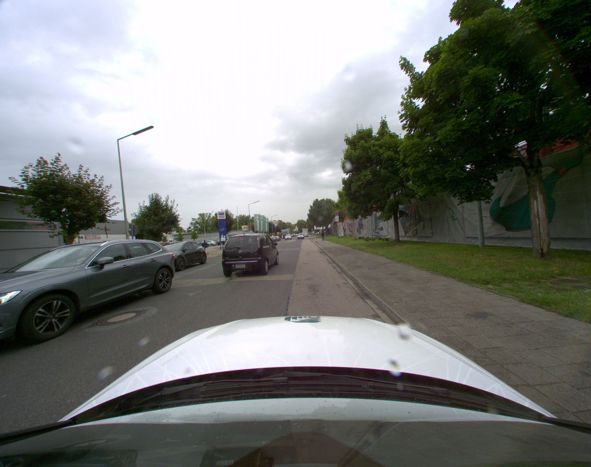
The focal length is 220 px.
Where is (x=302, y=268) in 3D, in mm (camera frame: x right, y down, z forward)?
(111, 1554, 9605)

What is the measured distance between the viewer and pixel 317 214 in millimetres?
58200

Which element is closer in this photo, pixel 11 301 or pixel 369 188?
pixel 11 301

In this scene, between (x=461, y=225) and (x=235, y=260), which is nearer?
(x=235, y=260)

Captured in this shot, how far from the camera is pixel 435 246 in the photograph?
457 inches

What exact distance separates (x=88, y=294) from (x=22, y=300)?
94 centimetres

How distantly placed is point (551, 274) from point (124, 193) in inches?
766

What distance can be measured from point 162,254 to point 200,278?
214cm

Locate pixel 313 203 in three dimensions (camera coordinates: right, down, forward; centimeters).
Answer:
(390, -812, 6286)

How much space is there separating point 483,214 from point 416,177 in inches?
241

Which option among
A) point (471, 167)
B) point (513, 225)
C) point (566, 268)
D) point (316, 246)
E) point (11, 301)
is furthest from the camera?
point (316, 246)

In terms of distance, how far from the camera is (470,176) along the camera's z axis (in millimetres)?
7391

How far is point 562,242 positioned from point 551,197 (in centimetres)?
163

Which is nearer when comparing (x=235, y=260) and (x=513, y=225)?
(x=235, y=260)

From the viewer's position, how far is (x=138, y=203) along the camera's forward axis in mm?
21775

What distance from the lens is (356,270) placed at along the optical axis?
7.89 meters

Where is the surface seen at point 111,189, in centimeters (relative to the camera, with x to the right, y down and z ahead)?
(-1133, -252, 1330)

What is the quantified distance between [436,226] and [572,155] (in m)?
7.99

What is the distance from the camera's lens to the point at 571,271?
4.98 metres

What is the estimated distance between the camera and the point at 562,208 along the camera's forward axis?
7616mm

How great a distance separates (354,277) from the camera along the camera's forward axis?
7.05 metres

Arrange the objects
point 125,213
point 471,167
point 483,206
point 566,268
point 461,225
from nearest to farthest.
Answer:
point 566,268, point 471,167, point 483,206, point 461,225, point 125,213

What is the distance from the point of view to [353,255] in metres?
12.6
